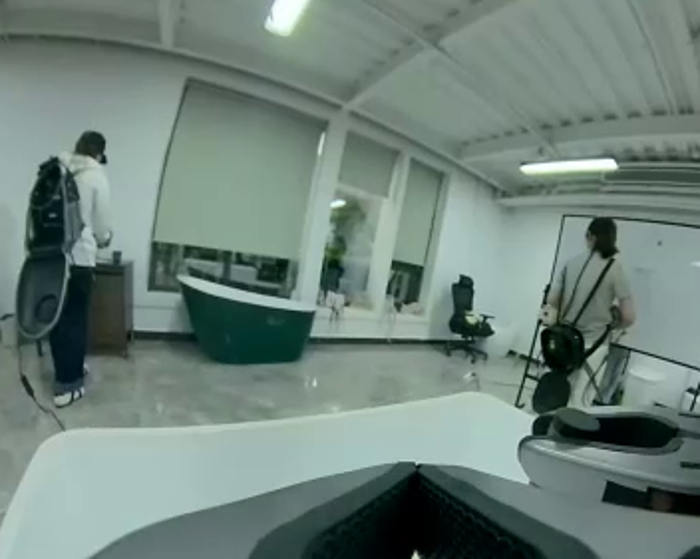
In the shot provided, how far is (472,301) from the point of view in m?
4.181

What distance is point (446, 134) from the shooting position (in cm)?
375.3

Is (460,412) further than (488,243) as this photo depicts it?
No

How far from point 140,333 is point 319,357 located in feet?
5.967

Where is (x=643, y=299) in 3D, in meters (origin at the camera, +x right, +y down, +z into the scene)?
(1.900, 0.074, 1.405)

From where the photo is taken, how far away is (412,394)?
8.228 feet

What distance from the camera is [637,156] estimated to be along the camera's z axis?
2411 millimetres

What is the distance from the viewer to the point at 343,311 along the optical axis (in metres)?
3.689

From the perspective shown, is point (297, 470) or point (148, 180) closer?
point (297, 470)

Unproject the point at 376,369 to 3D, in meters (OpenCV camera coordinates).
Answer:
(0.264, 0.933, 3.044)

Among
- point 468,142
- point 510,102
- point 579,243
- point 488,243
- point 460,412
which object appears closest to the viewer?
point 460,412

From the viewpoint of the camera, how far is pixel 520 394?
2489 mm

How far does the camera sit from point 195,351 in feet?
8.868

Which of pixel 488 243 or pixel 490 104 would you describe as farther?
pixel 488 243

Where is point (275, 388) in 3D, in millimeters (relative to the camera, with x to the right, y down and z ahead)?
(-597, 831, 2254)

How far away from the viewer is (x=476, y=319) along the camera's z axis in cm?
395.1

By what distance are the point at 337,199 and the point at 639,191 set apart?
147.32 inches

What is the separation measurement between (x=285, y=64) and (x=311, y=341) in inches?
118.19

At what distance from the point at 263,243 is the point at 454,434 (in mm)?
2858

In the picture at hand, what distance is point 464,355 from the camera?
4.031 metres

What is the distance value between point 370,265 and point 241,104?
2.386 m

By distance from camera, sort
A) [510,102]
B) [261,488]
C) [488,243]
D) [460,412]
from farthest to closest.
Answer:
1. [488,243]
2. [510,102]
3. [460,412]
4. [261,488]

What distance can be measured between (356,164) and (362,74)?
3.464 ft
